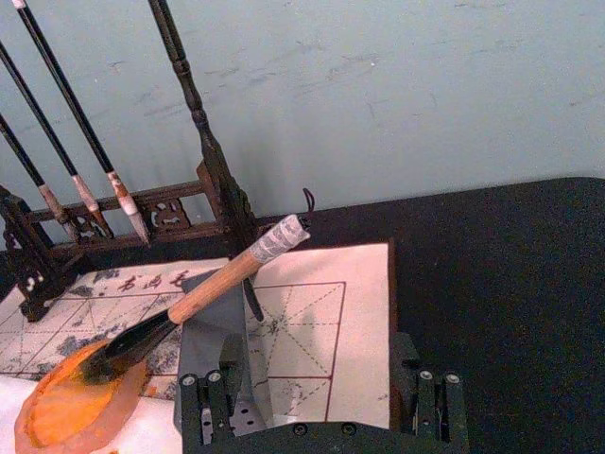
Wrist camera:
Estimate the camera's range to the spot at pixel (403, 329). ~273 mm
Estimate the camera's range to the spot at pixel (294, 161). ~439 mm
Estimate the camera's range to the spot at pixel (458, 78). ~359 mm
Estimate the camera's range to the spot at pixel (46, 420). ~269 mm
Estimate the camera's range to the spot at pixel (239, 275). ~211 mm
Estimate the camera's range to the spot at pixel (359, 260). ~352 mm
